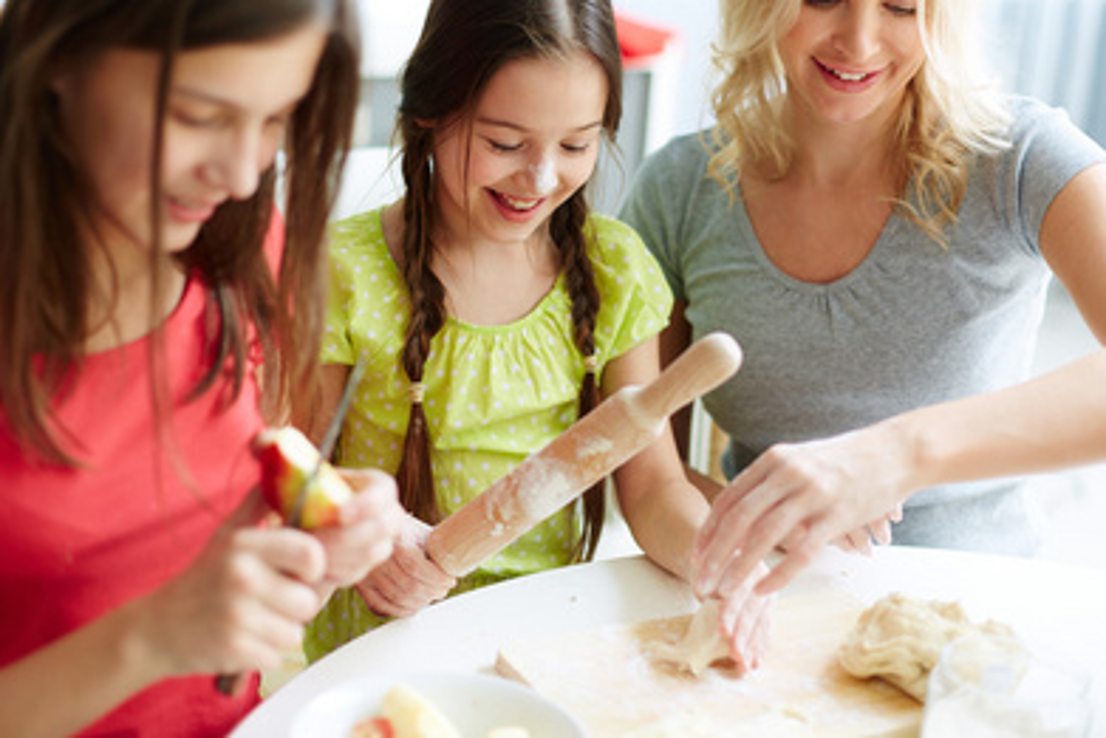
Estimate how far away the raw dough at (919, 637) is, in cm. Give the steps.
Opposite edges: (837, 657), (1016, 640)
Actual span ≈ 14.7 cm
Span in pixels = √((1016 - 837)² + (657 - 640)²) = 180 px
Focal length ≈ 1400 px
Depth = focal length · actual span / span in pixels = 1400 · 14.7 / 180 = 114.3 cm
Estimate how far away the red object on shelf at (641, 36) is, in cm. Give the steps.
Opposite edges: (616, 37), (676, 37)
Actual span ≈ 12.1 cm
Span in pixels = 676 - 616 = 60 px
Depth = focal length · actual span / span in pixels = 1400 · 12.1 / 60 = 282.3 cm
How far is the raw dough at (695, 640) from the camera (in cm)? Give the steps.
Opposite edges: (719, 602), (661, 661)
Actual span ≈ 6.8 cm
Span in pixels = √((719 - 661)² + (661 - 602)²) = 83 px
Depth = focal length · actual span / span in pixels = 1400 · 6.8 / 83 = 114.7 cm
